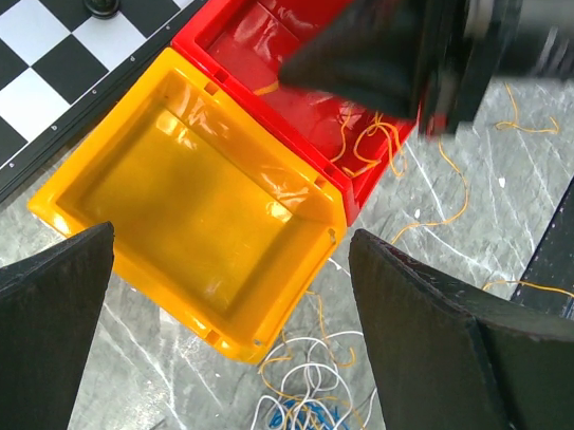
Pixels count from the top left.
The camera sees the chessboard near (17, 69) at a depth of twenty-seven centimetres.
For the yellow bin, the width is twelve centimetres.
